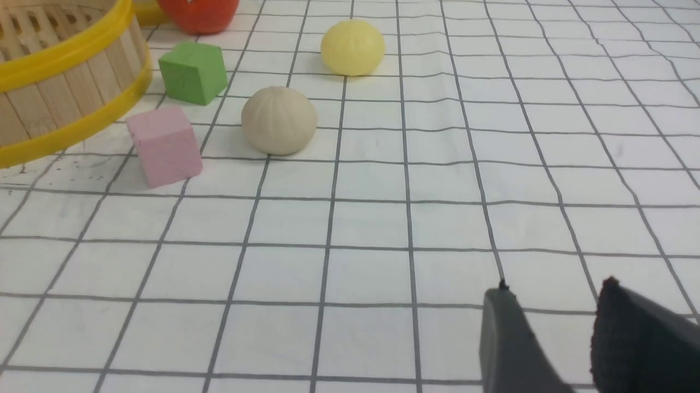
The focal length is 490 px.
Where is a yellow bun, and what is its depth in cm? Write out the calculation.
Position in the image: (353, 48)
Edge pixels: (321, 47), (385, 47)
Size in pixels = 385 - 321 = 64 px
Actual size ≈ 5.4 cm
Distance = focal length × actual size / size in pixels = 490 × 5.4 / 64 = 41.3 cm
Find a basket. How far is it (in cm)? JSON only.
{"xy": [76, 71], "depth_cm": 33.8}
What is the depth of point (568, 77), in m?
0.432
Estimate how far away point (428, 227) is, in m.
0.300
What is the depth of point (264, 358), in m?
0.237
